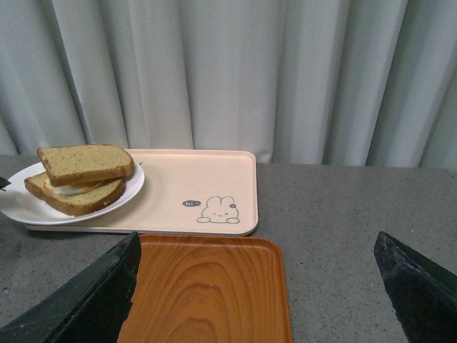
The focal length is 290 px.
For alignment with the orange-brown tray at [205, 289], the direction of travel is left.
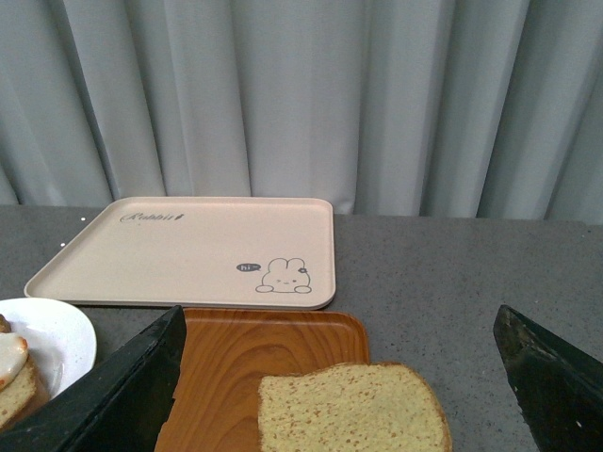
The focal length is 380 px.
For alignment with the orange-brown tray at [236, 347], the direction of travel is left.
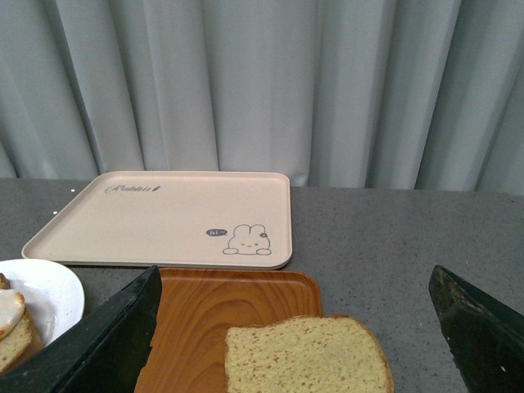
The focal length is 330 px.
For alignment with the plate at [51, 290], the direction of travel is left.
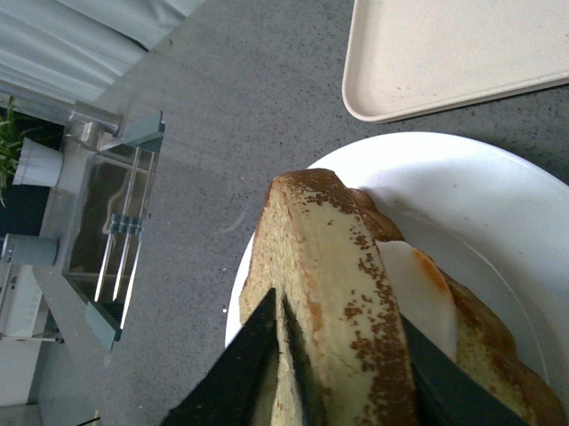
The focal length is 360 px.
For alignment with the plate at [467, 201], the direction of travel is right.
